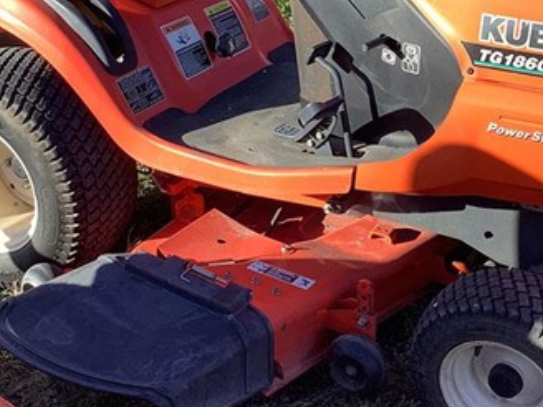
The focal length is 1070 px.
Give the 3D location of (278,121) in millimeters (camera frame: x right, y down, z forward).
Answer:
(21, -234, 3052)

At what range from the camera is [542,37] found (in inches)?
93.8

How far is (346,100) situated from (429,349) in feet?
2.17

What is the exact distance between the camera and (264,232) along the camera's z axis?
3.08 meters

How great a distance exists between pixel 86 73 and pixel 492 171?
1125mm

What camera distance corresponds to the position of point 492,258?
2698mm

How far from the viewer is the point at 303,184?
2.72 metres

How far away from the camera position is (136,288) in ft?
9.02

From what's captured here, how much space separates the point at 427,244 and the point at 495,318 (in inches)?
18.5

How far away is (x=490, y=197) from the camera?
8.49 feet

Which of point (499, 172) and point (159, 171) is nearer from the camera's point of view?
point (499, 172)

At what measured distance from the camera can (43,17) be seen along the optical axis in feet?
9.61

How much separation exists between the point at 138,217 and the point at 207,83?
1.86 ft

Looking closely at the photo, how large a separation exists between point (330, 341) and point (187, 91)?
2.89ft

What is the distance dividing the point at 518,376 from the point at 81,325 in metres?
1.06

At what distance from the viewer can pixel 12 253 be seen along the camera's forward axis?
10.4ft

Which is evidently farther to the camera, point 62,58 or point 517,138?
point 62,58

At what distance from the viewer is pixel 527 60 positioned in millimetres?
2411

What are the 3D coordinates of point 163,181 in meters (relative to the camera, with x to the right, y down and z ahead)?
(-0.32, -0.07, 3.23)

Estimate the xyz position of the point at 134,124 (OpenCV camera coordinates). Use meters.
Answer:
(-0.37, -0.21, 2.93)
